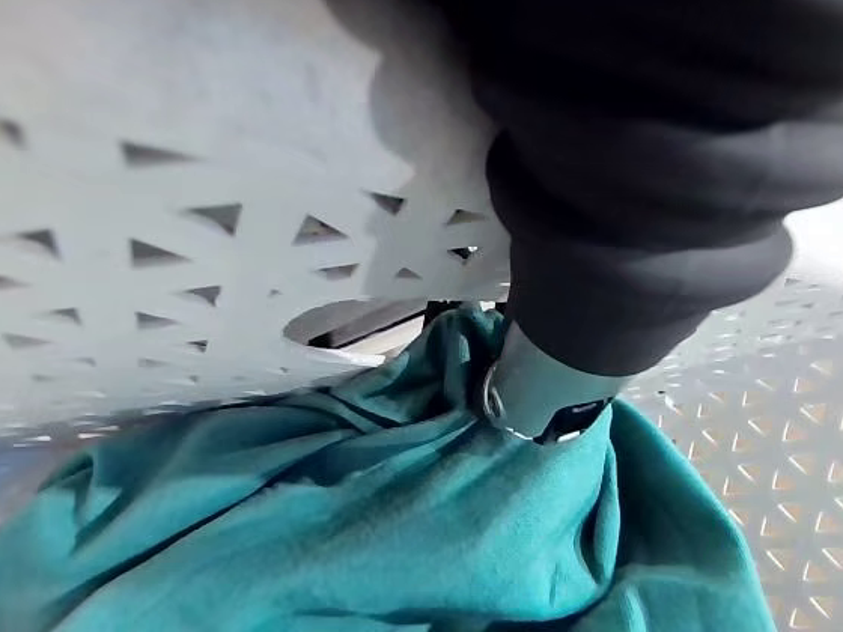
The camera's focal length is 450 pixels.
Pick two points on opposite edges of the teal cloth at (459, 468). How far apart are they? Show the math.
Actual span ≈ 16.9 cm
Opposite edges: (63, 468), (691, 468)
Apparent span = 691 − 63 = 628 px
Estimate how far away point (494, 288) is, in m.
0.097
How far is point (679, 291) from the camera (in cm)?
6.5
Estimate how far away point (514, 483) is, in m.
0.095
